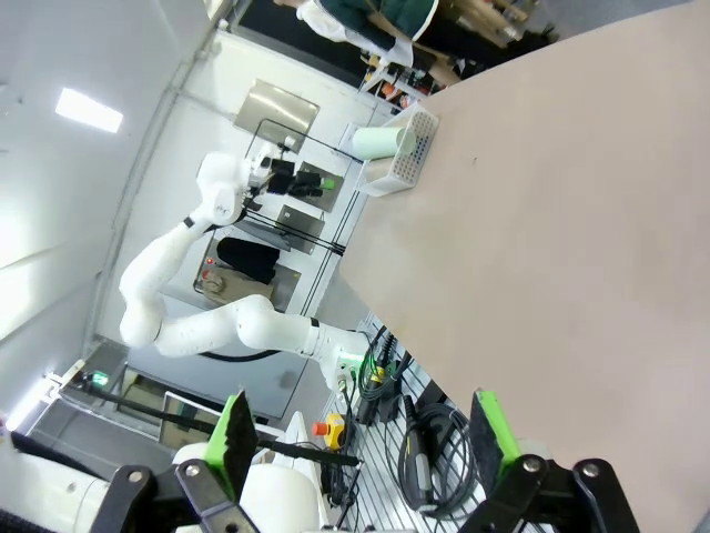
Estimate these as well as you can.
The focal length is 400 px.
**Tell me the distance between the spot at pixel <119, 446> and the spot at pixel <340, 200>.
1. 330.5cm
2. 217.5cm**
1

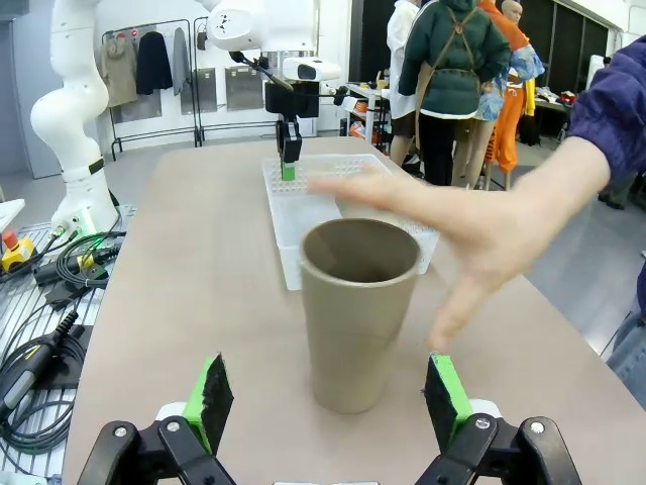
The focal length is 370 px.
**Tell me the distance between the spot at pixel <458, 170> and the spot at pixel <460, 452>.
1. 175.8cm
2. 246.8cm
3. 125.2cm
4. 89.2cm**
2

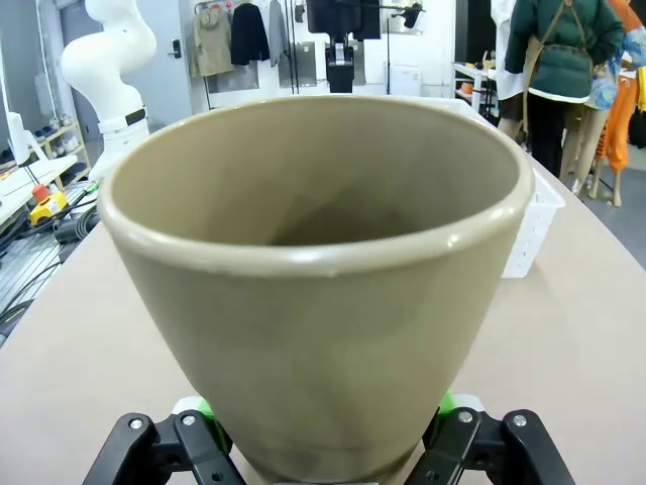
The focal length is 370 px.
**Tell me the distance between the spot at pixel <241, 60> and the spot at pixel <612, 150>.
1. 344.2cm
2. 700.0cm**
1

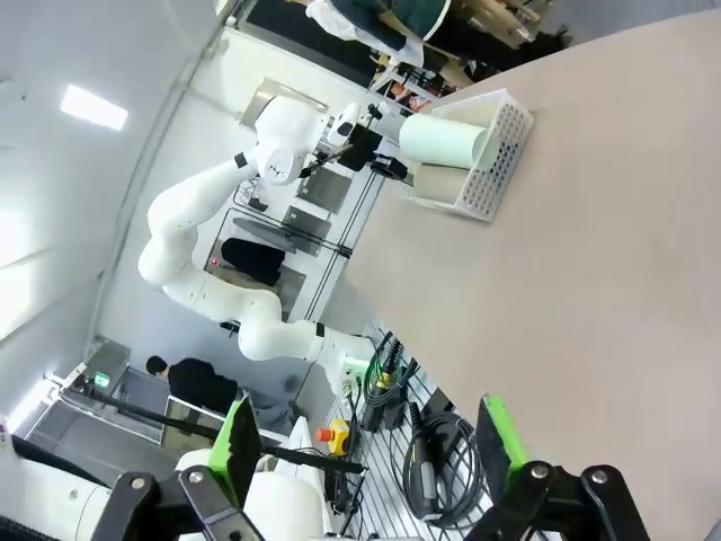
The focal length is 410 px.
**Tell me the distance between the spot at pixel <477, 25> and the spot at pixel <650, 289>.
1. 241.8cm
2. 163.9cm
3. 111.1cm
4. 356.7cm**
1

